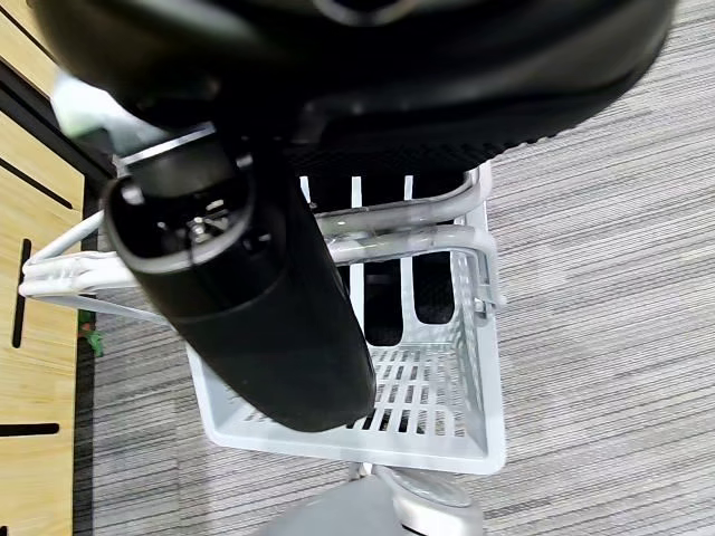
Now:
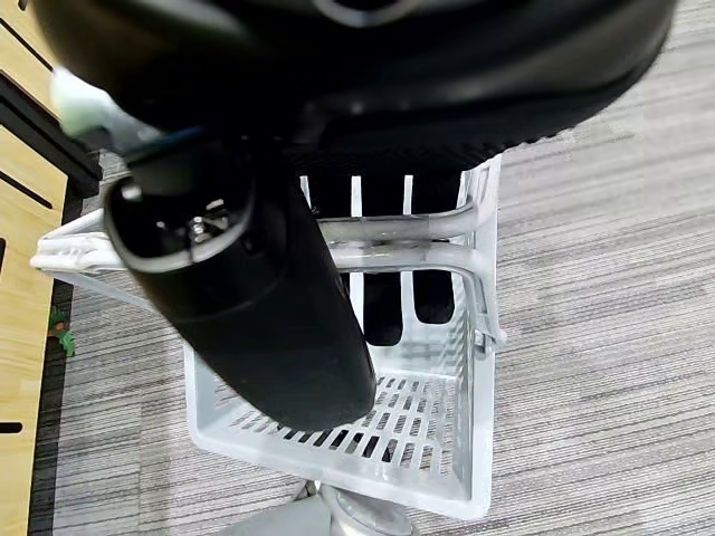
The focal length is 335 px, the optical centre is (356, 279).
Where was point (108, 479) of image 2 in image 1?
[147, 476]
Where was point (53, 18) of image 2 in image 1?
on the gripper
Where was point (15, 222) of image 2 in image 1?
[38, 223]
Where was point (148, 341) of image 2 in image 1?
[175, 337]
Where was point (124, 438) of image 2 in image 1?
[159, 435]
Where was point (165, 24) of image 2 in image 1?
on the gripper
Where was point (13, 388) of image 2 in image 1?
[49, 389]
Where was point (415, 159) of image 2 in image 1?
on the gripper
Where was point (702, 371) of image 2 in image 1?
out of view
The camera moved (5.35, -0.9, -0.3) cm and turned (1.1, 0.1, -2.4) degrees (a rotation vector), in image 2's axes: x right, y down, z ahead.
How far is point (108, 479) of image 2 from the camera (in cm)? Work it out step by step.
Match in image 1: (147, 476)
Lens distortion: small
Corrected for the turn = (147, 476) rotated by (-1.1, -0.1, 2.4) degrees = (135, 476)
Shift in x = 135 - 108 = 27 px
Pixels from centre = 135 - 356 = -221 px
Depth = (focal length * move right - pixels from centre * move ahead) / shift = (335 * 5.35 - (-221) * (-0.3)) / 27 = (1792.25 - 66.3) / 27 = 1725.95 / 27 = 63.9 cm
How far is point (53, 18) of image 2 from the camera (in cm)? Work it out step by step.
Match in image 1: it moves with the camera, so can't triangulate
Estimated depth ~ 4.2 cm
